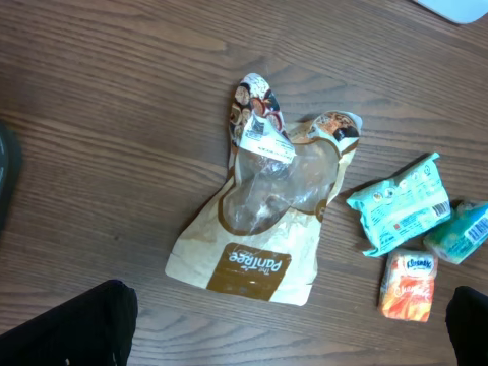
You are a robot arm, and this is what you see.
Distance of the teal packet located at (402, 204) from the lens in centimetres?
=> 35.2
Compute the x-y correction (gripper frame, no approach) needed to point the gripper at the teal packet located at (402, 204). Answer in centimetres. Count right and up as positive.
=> [12.0, -10.3]
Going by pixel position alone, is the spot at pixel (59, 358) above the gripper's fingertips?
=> no
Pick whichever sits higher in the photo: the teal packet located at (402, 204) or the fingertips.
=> the teal packet located at (402, 204)
